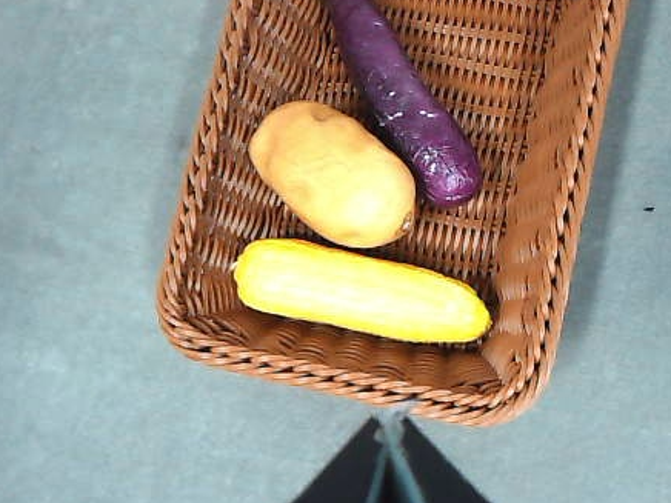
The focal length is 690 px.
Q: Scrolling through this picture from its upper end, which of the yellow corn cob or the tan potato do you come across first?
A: The tan potato.
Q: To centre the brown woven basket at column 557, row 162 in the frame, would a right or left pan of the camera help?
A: Right.
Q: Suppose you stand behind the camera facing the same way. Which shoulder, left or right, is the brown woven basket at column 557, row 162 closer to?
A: Right.
